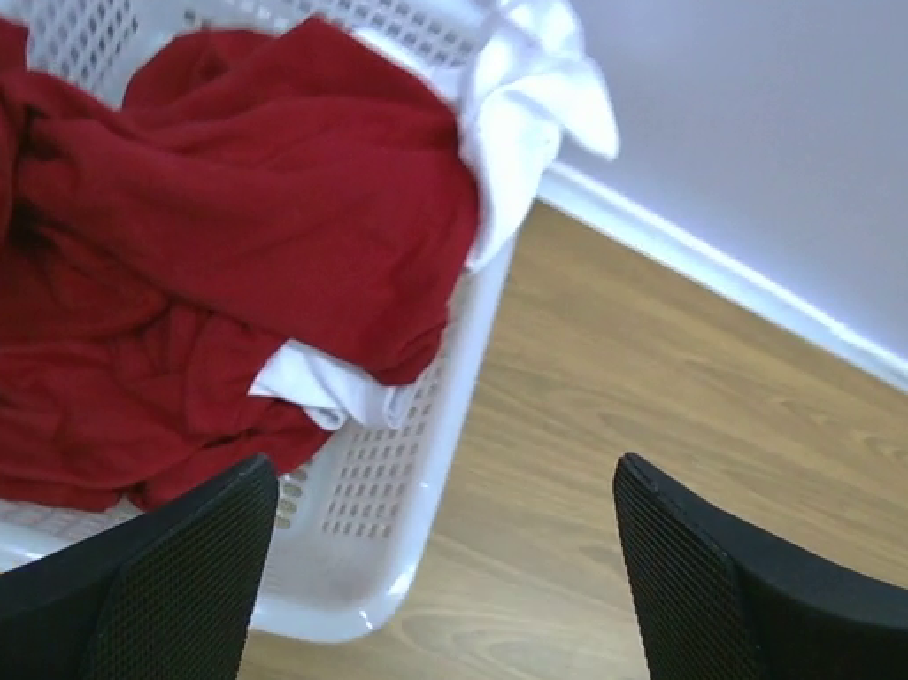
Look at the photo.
> To move the white t-shirt at (526,75) onto the spot where the white lattice basket at (370,498) is, which way and how far in camera left/right, up/down and forward/back? Give it in cm. Positive means right and down and forward.
(-8.0, +22.1, -2.0)
> State whether the white t-shirt at (526,75) lies to the right or left of the dark red t-shirt at (165,287) as seen in the image.
right
> Tell me whether the dark red t-shirt at (165,287) needs to go down or up in the image to reach the white t-shirt at (526,75).
up
> Determine whether a 30 cm forward translation of the gripper leaves the fingertips short of the point level with the dark red t-shirt at (165,287). Reply YES or NO.
NO.
